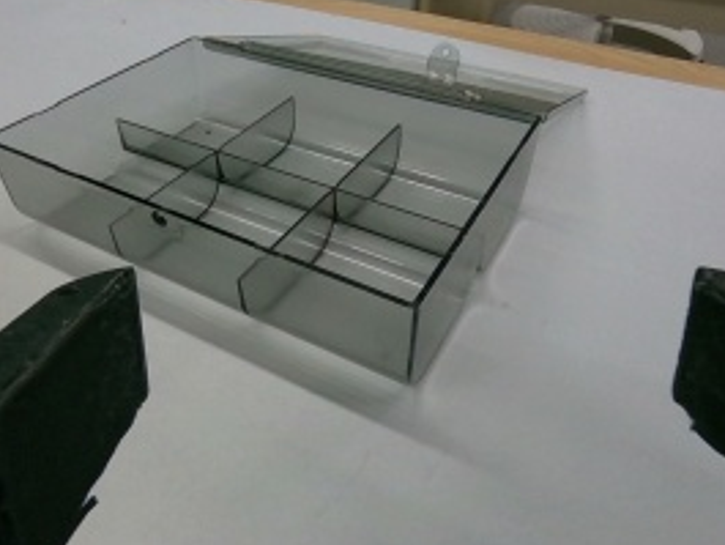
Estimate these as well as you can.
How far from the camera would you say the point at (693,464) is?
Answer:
174 millimetres.
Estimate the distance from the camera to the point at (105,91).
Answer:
260 millimetres.
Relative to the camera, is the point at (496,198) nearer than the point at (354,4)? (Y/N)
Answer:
Y.
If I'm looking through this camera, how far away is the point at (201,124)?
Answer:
317 millimetres.
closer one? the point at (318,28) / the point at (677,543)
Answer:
The point at (677,543).
